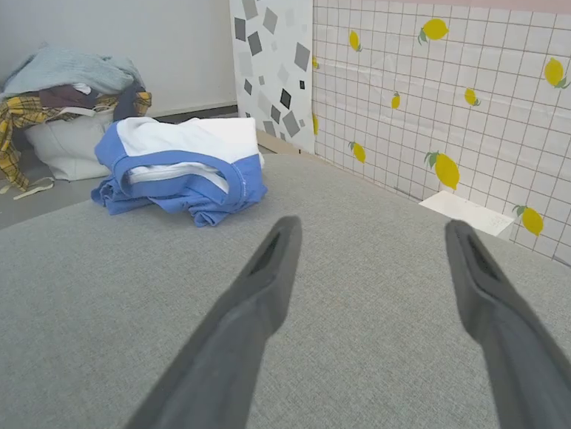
What depth would a depth sensor at the camera report for the spot at pixel <418, 333>? (Unit: meters)
It's about 0.287 m away.
From this vantage point, how far off is the spot at pixel <207, 221>? (Unit: meters)
Its depth is about 0.458 m.
Is the distance from the camera to the spot at pixel <110, 20> greater than the distance to the spot at pixel <500, 353>?
Yes.
What's the difference between how far the spot at pixel <344, 27> is and how far the spot at pixel <225, 349> is from the camera? (Unit: meters)
The gap is 0.993 m.
